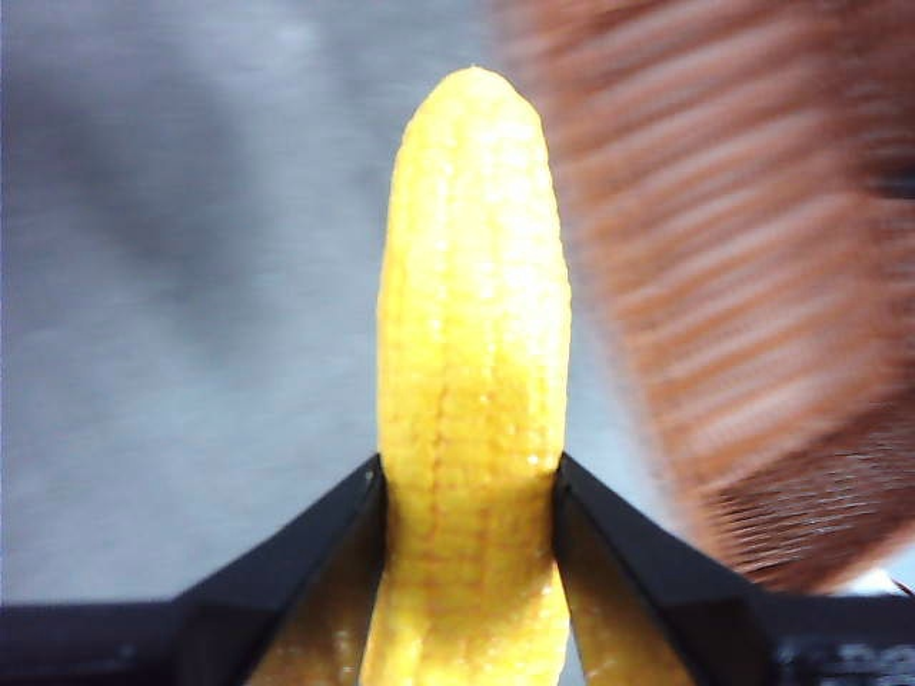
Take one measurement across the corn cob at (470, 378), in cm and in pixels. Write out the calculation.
Physical size ≈ 3.9 cm
Opposite edges: (378, 374), (567, 383)
Size in pixels = √((567 − 378)² + (383 − 374)²) = 189 px
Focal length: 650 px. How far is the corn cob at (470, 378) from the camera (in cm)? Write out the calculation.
Distance from the camera = focal length × physical size ÷ size in pixels = 650 × 3.9 ÷ 189 = 13.4 cm
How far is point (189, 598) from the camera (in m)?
0.091
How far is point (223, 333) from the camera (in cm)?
34.8
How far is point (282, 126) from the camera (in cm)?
38.0
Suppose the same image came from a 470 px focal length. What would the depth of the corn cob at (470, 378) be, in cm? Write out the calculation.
Distance from the camera = focal length × physical size ÷ size in pixels = 470 × 3.9 ÷ 189 = 9.7 cm
